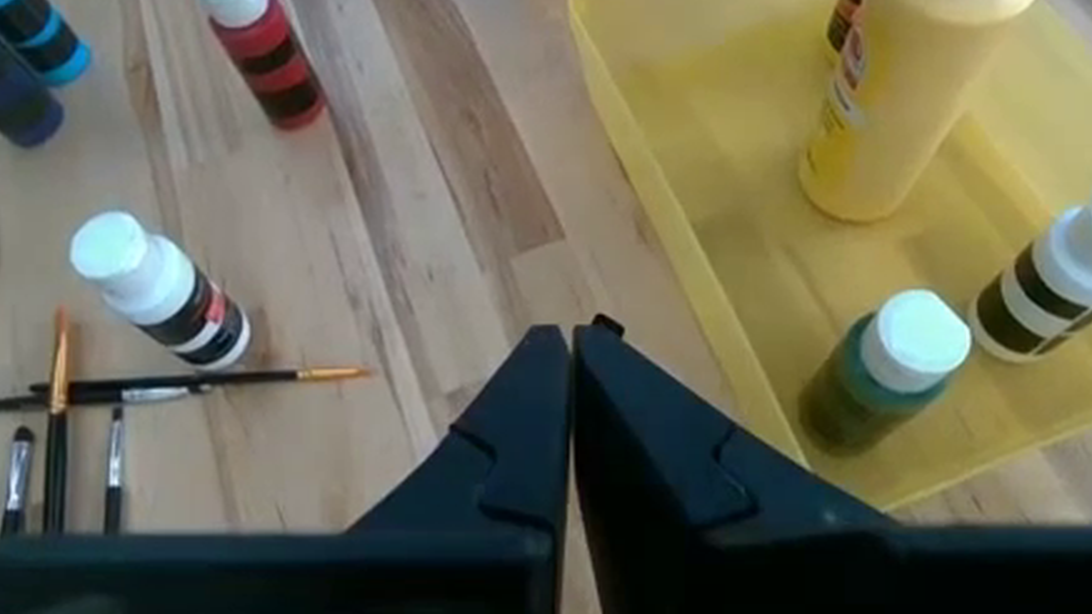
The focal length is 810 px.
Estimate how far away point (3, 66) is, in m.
0.408
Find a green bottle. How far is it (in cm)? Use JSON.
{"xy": [875, 373], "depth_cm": 25.2}
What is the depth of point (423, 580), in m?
0.034
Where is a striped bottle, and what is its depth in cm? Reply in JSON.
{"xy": [1078, 275], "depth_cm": 27.2}
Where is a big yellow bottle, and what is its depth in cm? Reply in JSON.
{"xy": [915, 58], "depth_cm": 27.3}
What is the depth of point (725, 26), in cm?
42.9
